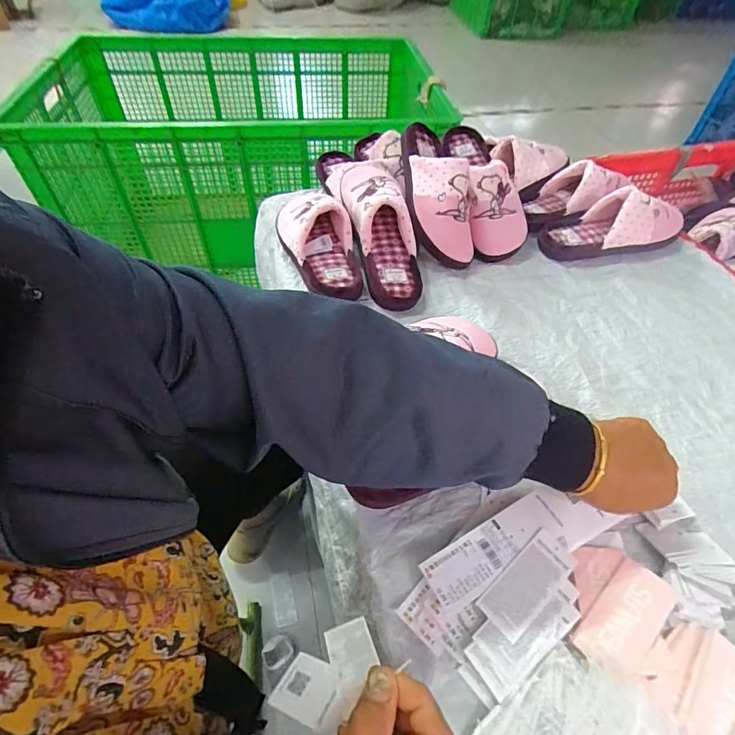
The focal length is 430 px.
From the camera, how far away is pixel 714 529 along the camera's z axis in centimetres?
42.0

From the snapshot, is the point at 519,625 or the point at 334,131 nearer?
the point at 519,625

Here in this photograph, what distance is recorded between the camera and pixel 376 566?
38.3 cm

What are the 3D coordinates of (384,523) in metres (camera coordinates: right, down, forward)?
(0.016, 0.145, 0.404)

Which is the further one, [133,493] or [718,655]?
[718,655]

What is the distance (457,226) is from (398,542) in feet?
1.45

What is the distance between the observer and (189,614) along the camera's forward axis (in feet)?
0.90

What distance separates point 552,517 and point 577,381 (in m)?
0.19

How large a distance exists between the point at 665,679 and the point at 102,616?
389mm

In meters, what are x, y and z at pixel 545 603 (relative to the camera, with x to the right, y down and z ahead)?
(0.144, 0.192, 0.352)

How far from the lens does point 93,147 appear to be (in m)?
0.90

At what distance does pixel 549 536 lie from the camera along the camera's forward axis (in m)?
0.39

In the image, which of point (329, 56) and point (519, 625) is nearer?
point (519, 625)

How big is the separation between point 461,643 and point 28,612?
29.5 centimetres

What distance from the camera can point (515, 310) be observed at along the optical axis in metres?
0.60

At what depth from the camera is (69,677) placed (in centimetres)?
19.2

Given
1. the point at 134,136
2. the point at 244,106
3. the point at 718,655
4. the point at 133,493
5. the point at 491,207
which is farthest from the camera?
the point at 244,106

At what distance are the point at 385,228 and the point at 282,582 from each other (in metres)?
0.69

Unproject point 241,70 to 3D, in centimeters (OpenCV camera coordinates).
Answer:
(-37.6, -88.7, 129.7)

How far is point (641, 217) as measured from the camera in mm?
656

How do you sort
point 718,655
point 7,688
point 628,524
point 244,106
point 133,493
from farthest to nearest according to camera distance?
point 244,106, point 628,524, point 718,655, point 133,493, point 7,688

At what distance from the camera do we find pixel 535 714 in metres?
0.31

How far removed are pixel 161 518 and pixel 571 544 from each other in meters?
0.34
